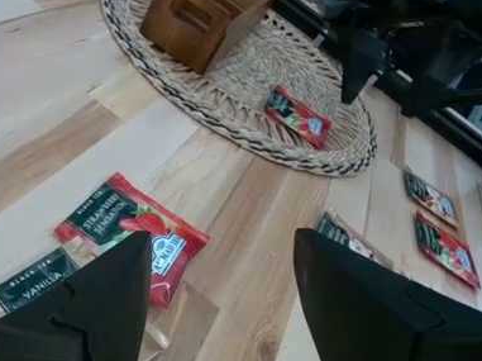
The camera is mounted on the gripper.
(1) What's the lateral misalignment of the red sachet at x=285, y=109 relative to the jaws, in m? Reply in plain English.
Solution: Approximately 0.092m right.
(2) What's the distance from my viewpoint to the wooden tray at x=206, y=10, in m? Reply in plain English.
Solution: Close to 0.373m.
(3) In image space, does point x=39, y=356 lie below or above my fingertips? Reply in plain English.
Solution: Point x=39, y=356 appears below the fingertips in the picture.
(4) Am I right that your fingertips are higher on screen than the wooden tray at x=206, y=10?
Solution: No.
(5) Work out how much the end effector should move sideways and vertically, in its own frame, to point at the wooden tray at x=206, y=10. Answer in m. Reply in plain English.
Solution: Go 0.005m right and 0.072m up.
